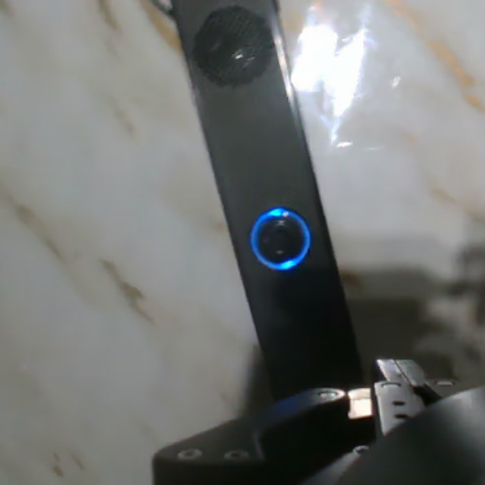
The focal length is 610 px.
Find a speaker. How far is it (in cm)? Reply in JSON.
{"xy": [229, 31], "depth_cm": 35.4}
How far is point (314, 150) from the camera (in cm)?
41.6
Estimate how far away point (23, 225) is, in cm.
43.2
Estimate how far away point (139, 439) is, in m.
0.448
